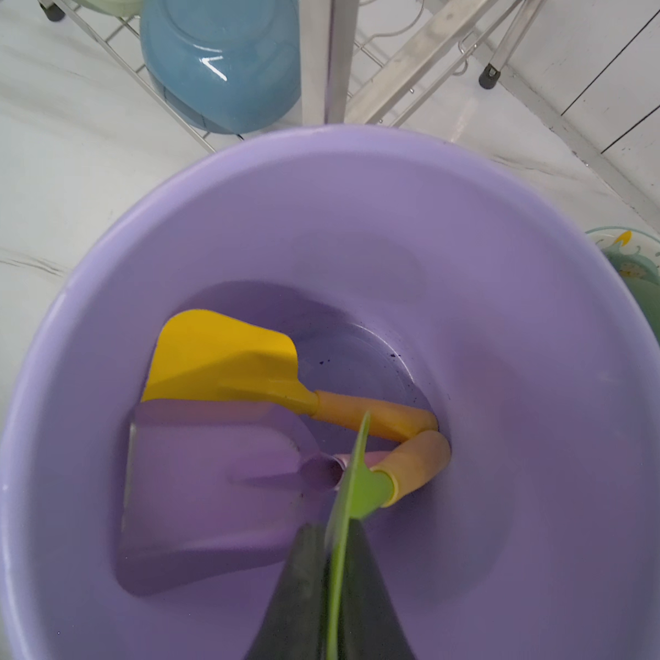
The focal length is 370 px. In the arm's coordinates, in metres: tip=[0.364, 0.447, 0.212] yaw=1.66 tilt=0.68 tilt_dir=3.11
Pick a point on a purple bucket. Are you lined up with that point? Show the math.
Purple bucket: at (388, 144)
Going straight down, the gripper lands at: (308, 458)
Offset right in the picture: about 0.014 m
Offset up in the picture: about 0.104 m
Picture right, in the arm's axes = (cos(yaw), sin(yaw)) = (cos(1.66), sin(1.66)) = (-0.089, 0.996)
Picture up, in the arm's axes = (-sin(yaw), cos(yaw)) = (-0.996, -0.089)
Move = offset right * picture right + offset up * picture up = 0.014 * (-0.089, 0.996) + 0.104 * (-0.996, -0.089) = (-0.105, 0.005) m
Goal = tip + move = (0.364, 0.447) + (-0.105, 0.005) = (0.259, 0.452) m
Length of the move = sqrt((-0.105)^2 + 0.005^2) = 0.105 m
Lined up (within 0.02 m)? 0.105 >= 0.02, so no
